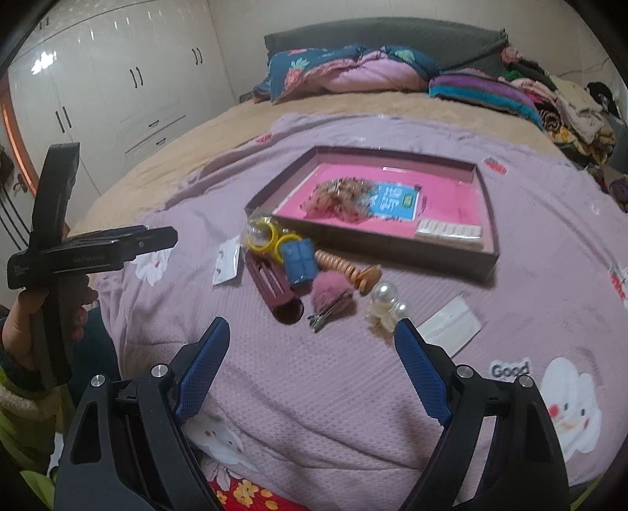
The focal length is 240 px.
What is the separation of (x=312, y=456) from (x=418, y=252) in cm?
21.1

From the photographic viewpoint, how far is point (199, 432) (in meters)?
0.197

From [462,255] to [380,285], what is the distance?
0.092 m

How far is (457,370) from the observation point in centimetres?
7.0

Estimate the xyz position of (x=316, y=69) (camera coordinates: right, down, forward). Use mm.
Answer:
(24, -1011, 1001)

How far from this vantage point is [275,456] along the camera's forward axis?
16.0 centimetres

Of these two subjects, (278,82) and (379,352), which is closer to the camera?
(379,352)

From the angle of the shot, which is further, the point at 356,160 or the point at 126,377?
the point at 356,160

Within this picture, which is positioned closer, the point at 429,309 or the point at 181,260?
the point at 429,309

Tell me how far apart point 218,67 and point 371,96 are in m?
2.250

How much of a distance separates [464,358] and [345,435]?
0.383ft

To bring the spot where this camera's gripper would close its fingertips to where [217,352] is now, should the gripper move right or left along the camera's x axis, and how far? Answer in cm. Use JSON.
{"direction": "left", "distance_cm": 4.4}

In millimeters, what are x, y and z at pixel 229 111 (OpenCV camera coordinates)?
(-580, -1023, 1389)

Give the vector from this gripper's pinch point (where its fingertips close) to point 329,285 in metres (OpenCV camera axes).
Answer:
(0.015, -0.012, 0.085)

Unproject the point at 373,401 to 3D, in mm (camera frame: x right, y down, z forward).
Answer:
(48, 110, 159)

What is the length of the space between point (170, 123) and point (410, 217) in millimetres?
2514

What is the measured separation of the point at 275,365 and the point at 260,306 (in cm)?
6.8

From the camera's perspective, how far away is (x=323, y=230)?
0.263 meters

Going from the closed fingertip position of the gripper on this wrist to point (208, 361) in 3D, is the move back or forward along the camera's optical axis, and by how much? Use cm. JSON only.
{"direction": "back", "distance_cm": 4.1}

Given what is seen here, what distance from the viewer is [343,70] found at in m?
1.010

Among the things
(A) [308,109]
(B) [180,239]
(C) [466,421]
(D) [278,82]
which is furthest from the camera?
(D) [278,82]

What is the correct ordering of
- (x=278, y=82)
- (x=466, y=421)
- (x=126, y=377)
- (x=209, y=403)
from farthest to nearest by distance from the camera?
(x=278, y=82) > (x=126, y=377) > (x=209, y=403) > (x=466, y=421)

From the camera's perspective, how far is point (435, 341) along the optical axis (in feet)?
0.575

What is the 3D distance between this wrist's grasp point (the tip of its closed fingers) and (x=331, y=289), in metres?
0.086

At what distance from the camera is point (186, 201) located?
0.458 metres

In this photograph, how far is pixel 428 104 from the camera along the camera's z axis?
77.1 centimetres

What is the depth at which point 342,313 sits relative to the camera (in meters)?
0.221
